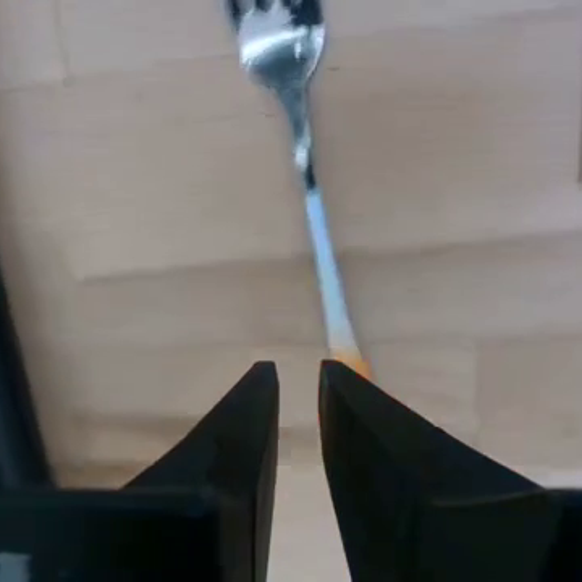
Estimate the sideways and vertical offset of the fork from the gripper's line of sight. Give it in inches. Roughly is fine. Spell it out.

Zero inches left, three inches up

